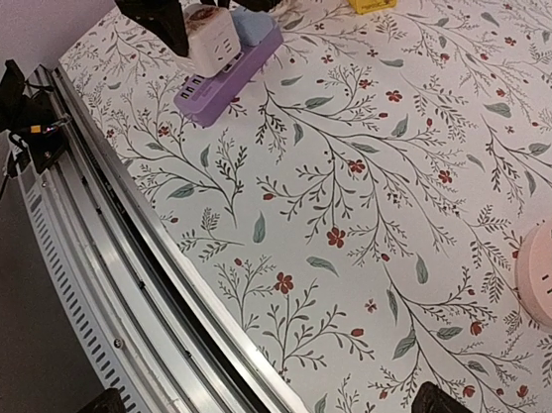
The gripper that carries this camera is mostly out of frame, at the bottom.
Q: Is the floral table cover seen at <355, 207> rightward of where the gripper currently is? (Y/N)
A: Y
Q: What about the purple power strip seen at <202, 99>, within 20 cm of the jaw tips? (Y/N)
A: N
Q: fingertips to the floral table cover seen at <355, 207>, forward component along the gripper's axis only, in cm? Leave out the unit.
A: 22.6
